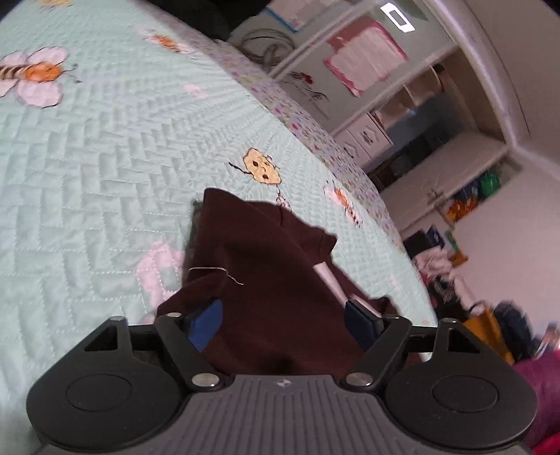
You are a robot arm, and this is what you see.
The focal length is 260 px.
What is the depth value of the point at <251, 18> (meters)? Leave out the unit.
1.53
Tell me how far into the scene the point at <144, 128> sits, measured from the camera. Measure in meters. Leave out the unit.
0.21
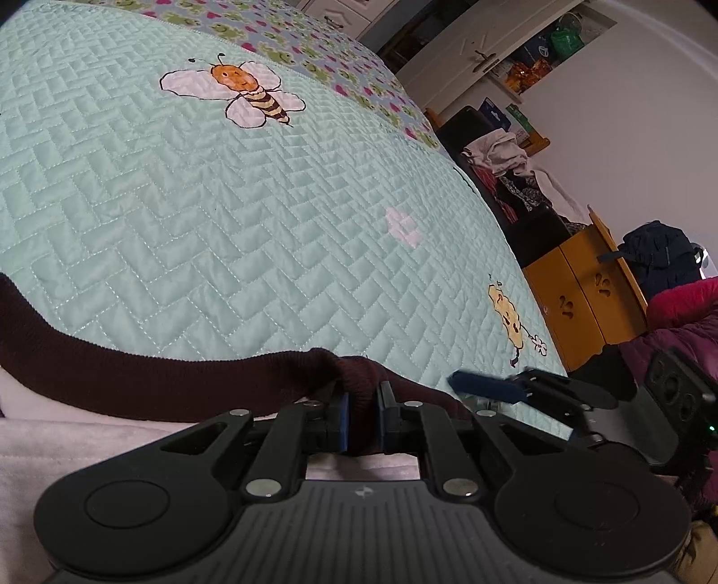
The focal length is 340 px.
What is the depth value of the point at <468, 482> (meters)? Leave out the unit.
0.06
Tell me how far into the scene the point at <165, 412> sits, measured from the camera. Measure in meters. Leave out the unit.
0.11
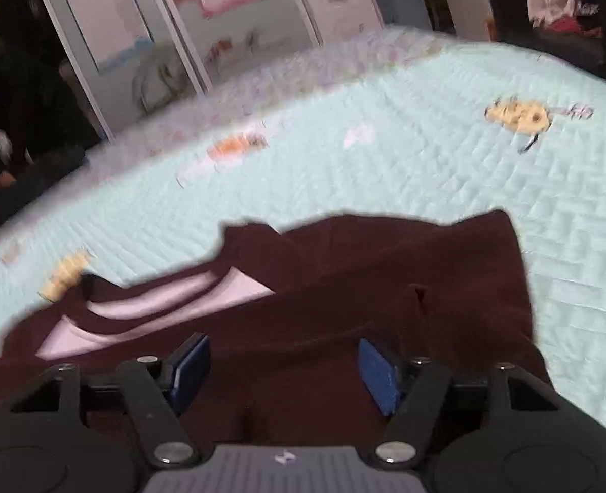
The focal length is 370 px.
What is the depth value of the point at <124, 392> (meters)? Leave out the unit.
0.07
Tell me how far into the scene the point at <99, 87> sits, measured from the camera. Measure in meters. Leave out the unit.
2.01
